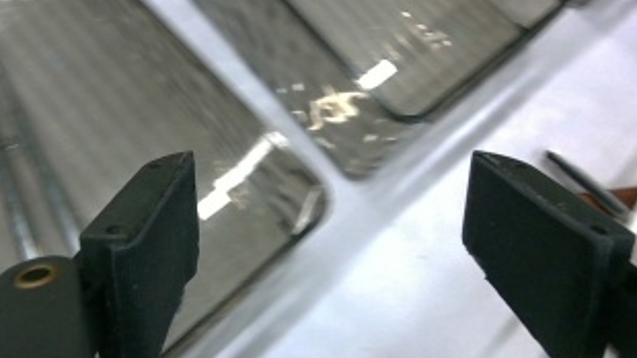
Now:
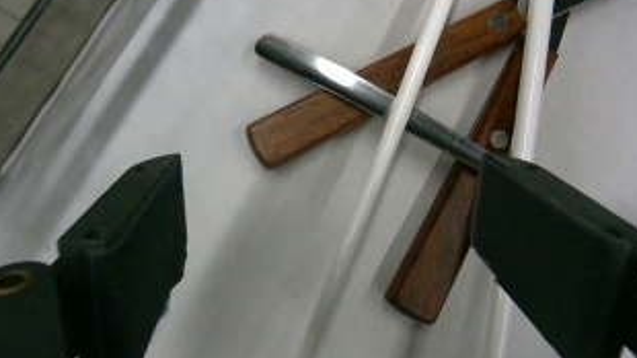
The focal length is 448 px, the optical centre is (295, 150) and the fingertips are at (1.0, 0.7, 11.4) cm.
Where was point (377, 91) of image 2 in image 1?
[620, 203]
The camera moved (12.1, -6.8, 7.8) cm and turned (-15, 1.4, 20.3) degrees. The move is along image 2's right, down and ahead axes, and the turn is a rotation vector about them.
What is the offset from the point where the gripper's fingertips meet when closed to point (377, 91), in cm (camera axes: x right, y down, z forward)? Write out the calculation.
In image 1: (620, 203)
Lens distortion: small
With the camera's turn undone = (620, 203) rotated by (15, -1.4, -20.3) degrees = (593, -30)
Shift in x = 593 − 377 = 216 px
Pixels from centre = 593 − 295 = 298 px
Depth = (focal length × move right − pixels from centre × move ahead) ÷ shift = (448 × 12.1 − 298 × 7.8) ÷ 216 = (5420.8 − 2324.4) ÷ 216 = 3096.4 ÷ 216 = 14.3 cm
Right of the camera = (x − centre x) × depth ÷ focal length = (377 − 295) × 14.3 ÷ 448 = 2.6 cm
Down from the camera = (y − centre y) × depth ÷ focal length = (91 − 150) × 14.3 ÷ 448 = -1.9 cm
Offset = (right, down, depth) − fingertips = (2.6, -1.9, 14.3) − (1.0, 0.7, 11.4) = (1.6, -2.6, 2.9) cm
Between the fingers? no
